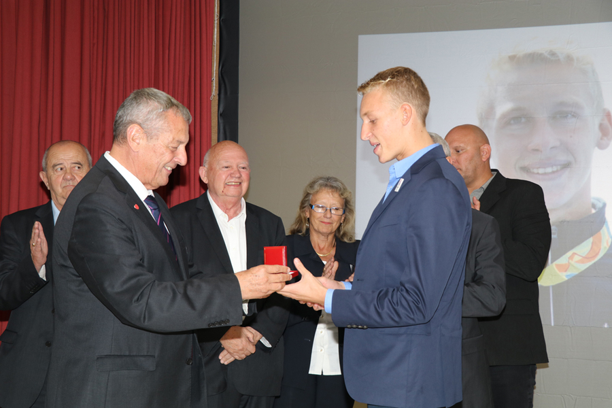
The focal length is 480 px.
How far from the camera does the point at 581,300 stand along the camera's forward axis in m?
3.77

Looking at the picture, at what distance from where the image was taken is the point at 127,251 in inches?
62.4

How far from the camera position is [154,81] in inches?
157

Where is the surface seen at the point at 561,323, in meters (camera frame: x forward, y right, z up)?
(3.80, 2.03, -0.95)

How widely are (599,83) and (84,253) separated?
12.9ft

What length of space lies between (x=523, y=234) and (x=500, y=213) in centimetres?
18

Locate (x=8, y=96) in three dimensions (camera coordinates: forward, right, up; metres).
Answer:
(3.65, -2.27, 0.82)

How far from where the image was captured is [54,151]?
294cm

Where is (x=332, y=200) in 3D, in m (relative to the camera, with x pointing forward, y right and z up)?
(3.18, 0.18, 0.02)

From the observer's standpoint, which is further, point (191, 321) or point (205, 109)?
point (205, 109)

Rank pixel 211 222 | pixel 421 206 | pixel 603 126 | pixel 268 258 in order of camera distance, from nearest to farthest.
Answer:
pixel 421 206
pixel 268 258
pixel 211 222
pixel 603 126

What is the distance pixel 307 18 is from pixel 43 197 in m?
2.73

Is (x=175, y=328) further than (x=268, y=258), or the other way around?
(x=268, y=258)

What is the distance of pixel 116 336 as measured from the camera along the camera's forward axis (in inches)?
63.3

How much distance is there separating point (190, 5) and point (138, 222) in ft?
9.59

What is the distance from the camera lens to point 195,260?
275cm

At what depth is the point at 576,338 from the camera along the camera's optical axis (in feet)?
12.4

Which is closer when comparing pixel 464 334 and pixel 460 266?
pixel 460 266

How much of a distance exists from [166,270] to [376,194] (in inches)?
107

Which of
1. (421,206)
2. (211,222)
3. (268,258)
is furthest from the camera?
(211,222)

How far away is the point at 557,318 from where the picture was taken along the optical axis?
12.5 feet

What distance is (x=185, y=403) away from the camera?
1756 mm

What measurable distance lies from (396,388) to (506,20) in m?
3.56
